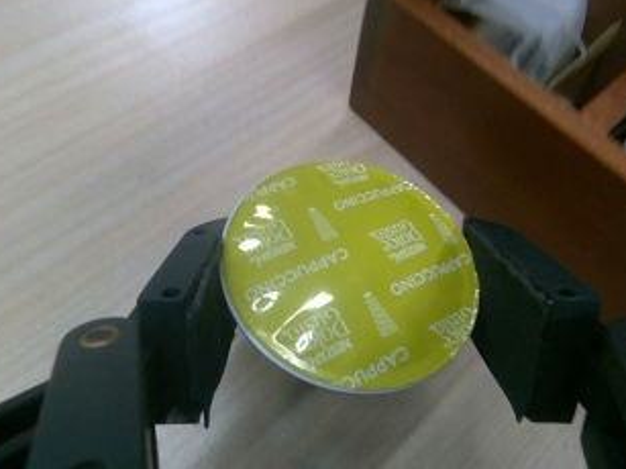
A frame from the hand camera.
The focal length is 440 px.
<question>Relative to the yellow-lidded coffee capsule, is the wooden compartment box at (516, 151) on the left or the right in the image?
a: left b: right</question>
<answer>b</answer>
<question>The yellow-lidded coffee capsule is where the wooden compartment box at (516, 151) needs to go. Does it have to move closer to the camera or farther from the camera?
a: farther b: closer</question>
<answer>b</answer>
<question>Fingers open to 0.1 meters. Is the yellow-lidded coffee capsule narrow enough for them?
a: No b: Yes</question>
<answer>b</answer>
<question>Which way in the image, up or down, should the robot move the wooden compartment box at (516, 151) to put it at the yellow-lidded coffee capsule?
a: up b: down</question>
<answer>b</answer>
